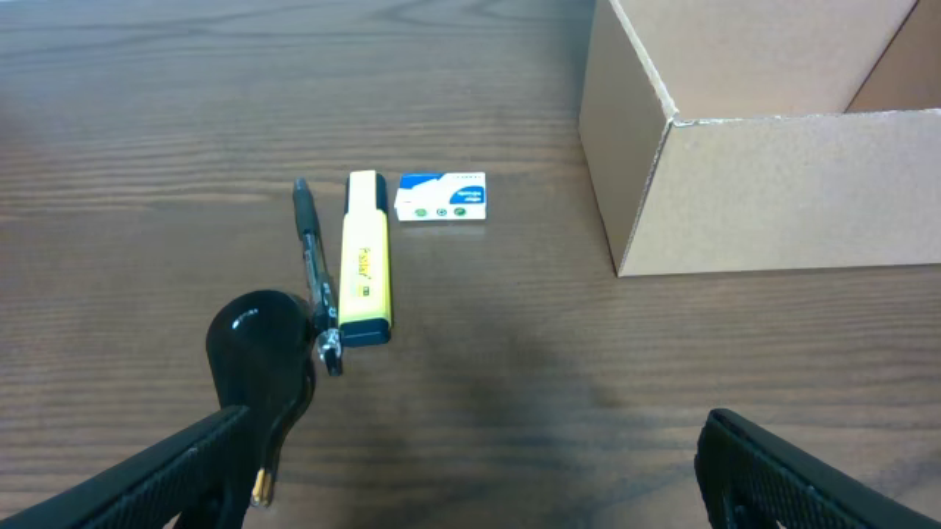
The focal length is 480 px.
Compute the depth of the yellow highlighter in camera coordinates. Use centimeters. A rough figure will do.
25
I'm wondering whether the yellow highlighter is less wide than 1 cm.
No.
